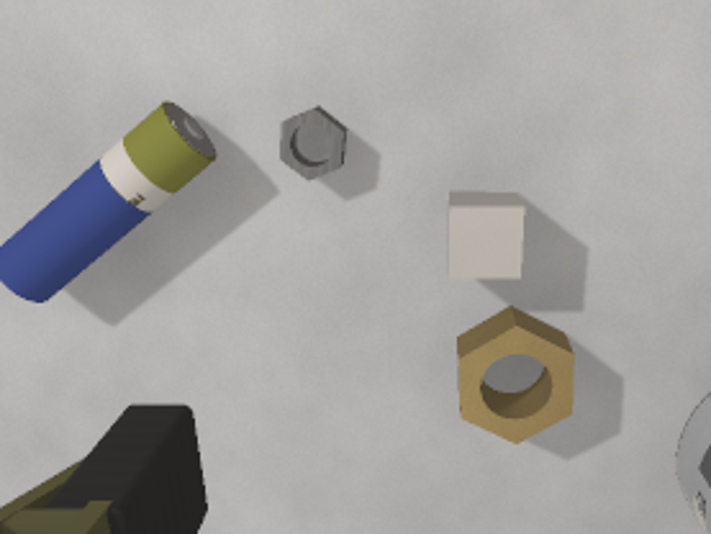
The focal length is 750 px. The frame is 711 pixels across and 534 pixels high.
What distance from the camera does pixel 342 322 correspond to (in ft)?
0.73

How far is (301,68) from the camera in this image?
204 millimetres

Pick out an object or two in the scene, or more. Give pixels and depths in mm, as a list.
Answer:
- battery [103,204]: 201 mm
- nut [522,404]: 215 mm
- block [486,234]: 192 mm

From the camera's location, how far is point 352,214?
21.3 centimetres

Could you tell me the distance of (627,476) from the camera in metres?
0.23
